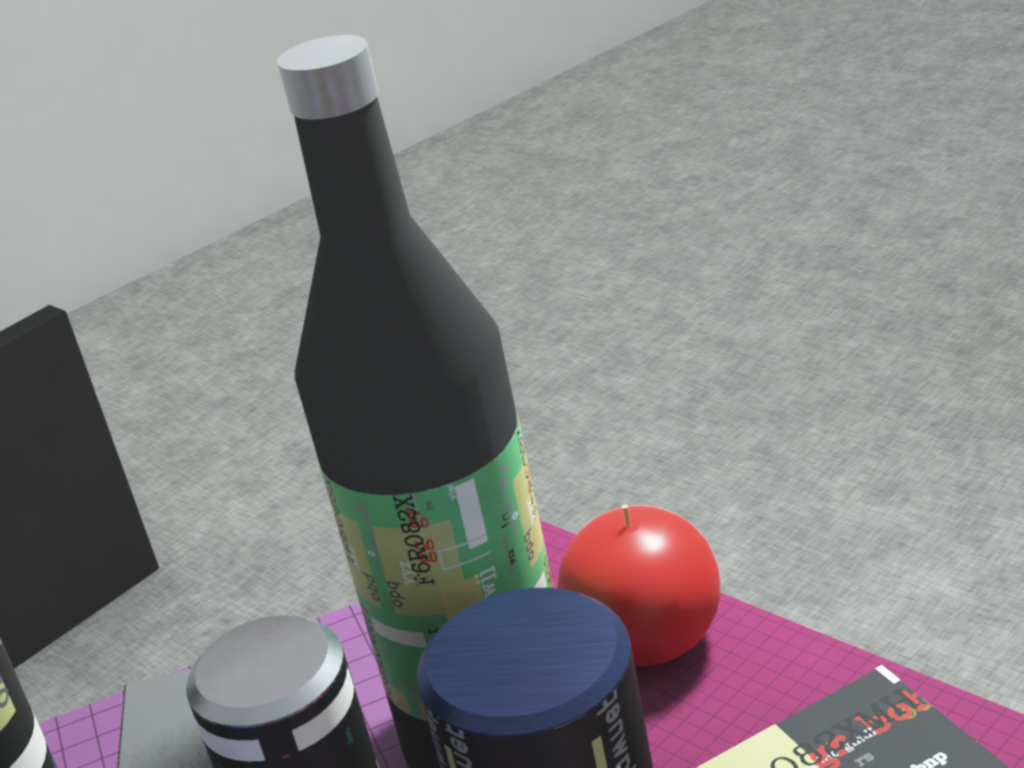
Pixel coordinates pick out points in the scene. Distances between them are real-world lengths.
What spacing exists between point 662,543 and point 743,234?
2.299m

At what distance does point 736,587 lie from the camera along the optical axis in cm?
209.4

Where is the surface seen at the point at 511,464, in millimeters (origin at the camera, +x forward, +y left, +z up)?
(598, 0, -29)

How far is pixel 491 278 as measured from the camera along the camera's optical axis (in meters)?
2.952

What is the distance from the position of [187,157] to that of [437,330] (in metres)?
2.753

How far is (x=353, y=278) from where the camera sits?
555 mm

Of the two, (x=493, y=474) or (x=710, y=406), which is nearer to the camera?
(x=493, y=474)

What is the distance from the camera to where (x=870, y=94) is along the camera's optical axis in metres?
3.351

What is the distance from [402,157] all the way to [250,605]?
149.5 cm

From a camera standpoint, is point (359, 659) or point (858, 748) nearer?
point (858, 748)

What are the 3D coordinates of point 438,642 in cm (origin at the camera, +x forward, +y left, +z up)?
(56.9, 2.6, -9.0)

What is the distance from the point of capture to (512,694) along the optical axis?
1.770 ft

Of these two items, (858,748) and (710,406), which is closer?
(858,748)

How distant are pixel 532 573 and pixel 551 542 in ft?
0.560

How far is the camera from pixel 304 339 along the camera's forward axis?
579 mm

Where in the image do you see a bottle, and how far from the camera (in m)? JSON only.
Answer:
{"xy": [401, 392], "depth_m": 0.560}

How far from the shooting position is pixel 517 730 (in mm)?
529

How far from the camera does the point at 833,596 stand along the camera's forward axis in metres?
2.046
